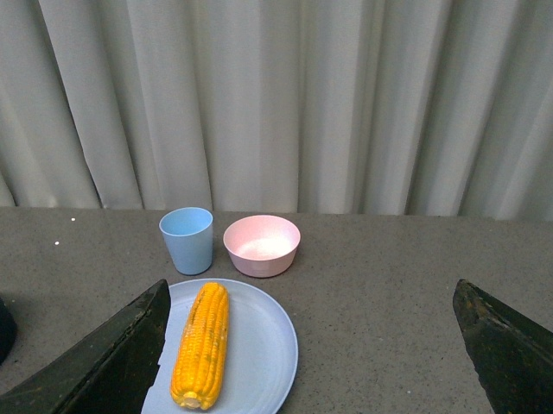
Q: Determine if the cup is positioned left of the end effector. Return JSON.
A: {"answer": true}
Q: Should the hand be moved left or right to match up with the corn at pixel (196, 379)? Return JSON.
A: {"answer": "left"}
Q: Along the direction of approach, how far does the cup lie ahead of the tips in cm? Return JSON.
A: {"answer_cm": 32.8}
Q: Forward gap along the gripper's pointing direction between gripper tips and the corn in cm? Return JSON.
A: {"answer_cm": 12.3}
